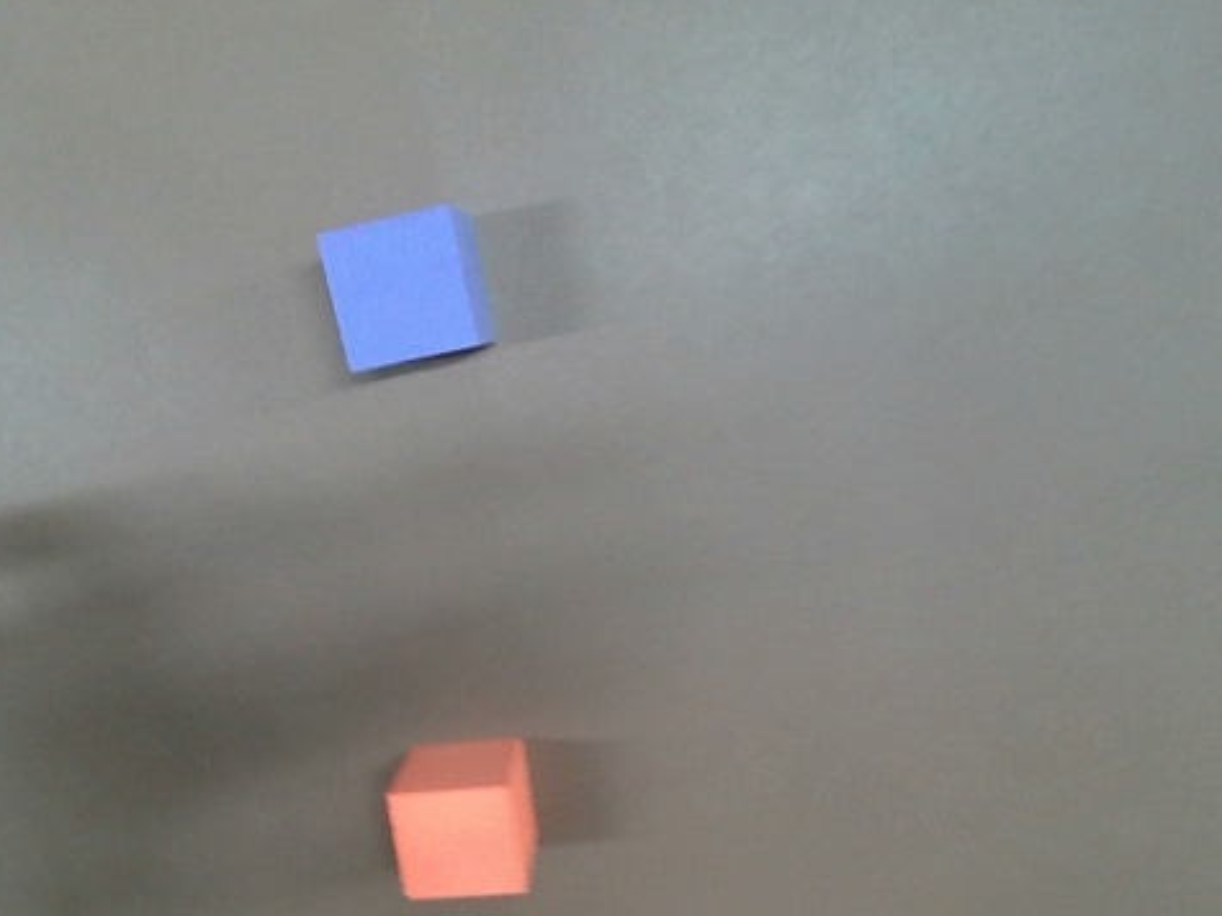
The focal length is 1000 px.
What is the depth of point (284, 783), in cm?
57.5
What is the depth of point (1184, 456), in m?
0.474
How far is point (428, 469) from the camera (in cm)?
51.2
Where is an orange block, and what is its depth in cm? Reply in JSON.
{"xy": [461, 798], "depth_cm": 50.1}
